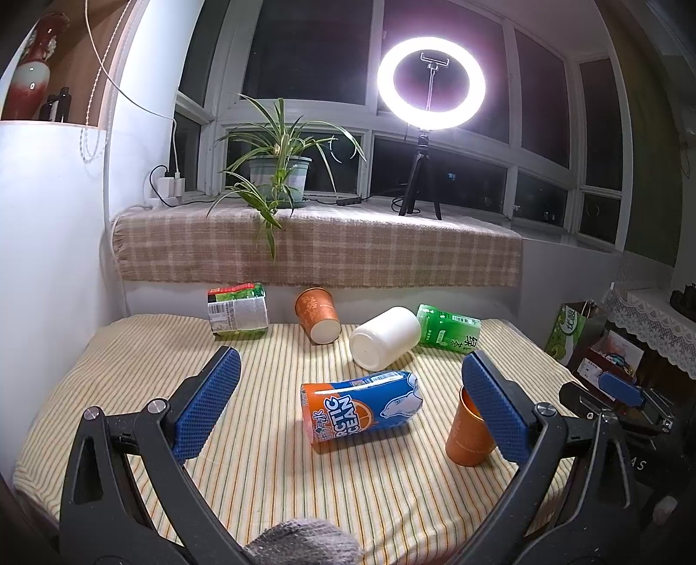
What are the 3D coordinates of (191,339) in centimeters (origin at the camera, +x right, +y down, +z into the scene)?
(-26.7, 11.0, 38.9)

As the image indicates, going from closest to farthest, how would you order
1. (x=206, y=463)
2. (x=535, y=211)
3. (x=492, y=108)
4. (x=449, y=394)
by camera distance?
(x=206, y=463), (x=449, y=394), (x=492, y=108), (x=535, y=211)

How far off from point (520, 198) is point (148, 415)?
1.81 meters

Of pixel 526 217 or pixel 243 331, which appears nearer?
pixel 243 331

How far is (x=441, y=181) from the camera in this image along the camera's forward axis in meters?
1.29

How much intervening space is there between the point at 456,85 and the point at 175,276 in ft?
2.49

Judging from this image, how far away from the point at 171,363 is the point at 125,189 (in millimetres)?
436

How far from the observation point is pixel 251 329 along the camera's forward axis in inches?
16.15

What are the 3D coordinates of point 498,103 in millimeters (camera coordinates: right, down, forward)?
(897, -1027, 1177)

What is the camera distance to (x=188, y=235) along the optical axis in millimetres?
436

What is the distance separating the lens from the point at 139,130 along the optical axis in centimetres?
43.5

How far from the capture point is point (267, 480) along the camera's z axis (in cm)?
19.1

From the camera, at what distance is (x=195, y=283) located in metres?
0.47

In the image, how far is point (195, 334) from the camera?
0.41m

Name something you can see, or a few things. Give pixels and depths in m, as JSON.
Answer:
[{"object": "striped cloth", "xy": [270, 456], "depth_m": 0.220}, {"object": "white cup", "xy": [385, 339], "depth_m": 0.353}, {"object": "green-labelled jar", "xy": [238, 313], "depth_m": 0.393}, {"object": "green bottle", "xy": [450, 332], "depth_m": 0.418}]

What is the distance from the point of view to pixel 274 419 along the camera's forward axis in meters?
0.27

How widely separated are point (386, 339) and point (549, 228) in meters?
1.80

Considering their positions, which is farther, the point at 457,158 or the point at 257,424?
the point at 457,158
